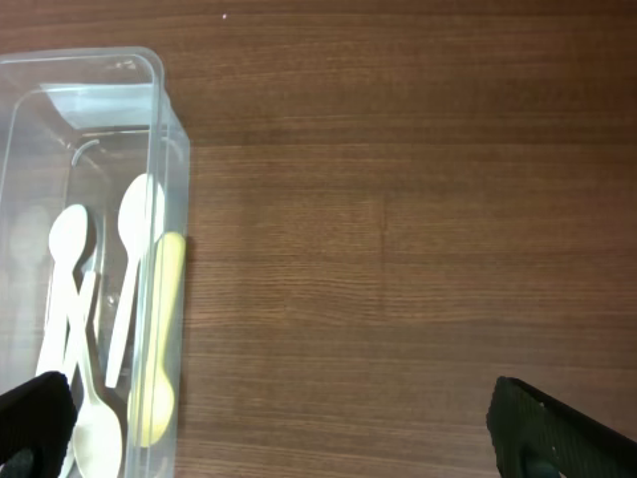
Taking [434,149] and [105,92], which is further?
[434,149]

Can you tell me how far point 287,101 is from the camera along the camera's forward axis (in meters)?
0.373

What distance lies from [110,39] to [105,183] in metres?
0.145

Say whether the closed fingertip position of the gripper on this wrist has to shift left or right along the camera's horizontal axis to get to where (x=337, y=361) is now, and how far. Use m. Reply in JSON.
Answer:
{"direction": "right", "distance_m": 0.023}

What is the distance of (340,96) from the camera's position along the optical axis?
37.4 centimetres

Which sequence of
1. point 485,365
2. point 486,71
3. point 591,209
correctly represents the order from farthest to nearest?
point 486,71 → point 591,209 → point 485,365

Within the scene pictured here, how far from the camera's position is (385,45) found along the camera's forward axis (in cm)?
38.4

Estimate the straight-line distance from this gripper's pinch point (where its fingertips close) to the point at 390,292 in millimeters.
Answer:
251

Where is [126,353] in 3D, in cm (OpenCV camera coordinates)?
(-15.0, 9.0, 32.4)

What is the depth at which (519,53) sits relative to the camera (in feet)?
1.254

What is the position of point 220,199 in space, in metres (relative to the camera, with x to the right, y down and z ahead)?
(-0.082, -0.033, 0.353)

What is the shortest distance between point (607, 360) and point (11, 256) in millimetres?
465

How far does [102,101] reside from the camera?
0.322 m

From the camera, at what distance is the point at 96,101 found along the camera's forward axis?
1.054 ft

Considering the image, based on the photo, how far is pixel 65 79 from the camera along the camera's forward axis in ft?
0.963

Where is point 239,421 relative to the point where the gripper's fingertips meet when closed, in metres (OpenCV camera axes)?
(-0.051, 0.102, 0.223)

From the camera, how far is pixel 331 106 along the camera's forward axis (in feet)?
1.219

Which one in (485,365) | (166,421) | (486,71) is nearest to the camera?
(166,421)

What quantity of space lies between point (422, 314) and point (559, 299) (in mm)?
102

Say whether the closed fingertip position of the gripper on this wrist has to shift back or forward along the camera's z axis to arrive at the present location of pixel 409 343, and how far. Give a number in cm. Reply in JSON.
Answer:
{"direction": "forward", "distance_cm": 23.5}

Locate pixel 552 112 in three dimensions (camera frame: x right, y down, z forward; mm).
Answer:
(192, -105, 370)

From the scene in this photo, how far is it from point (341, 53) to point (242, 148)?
123 mm

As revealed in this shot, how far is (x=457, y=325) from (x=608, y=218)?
0.146m

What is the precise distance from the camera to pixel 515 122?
368 millimetres

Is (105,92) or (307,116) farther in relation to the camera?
(307,116)

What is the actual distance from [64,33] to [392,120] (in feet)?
1.050

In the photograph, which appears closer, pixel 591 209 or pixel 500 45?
pixel 591 209
